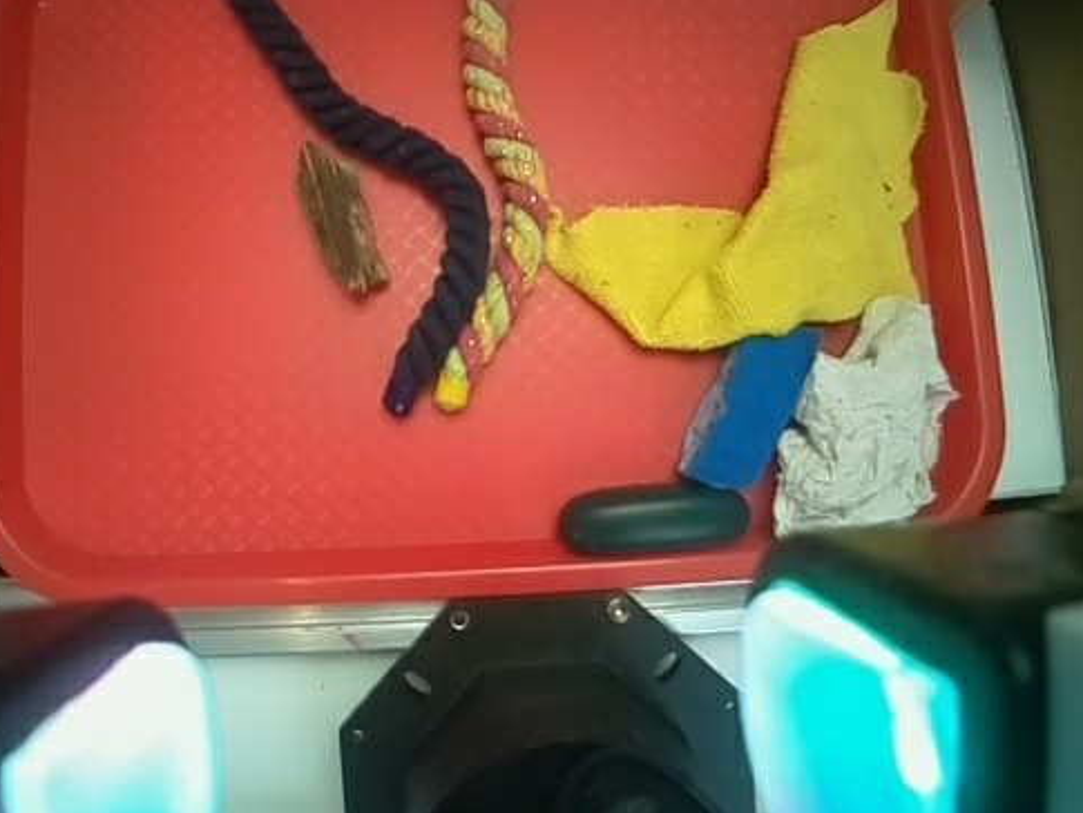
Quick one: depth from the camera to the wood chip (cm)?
~28.7 cm
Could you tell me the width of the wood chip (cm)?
~2.3 cm
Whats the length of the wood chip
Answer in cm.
~6.6 cm
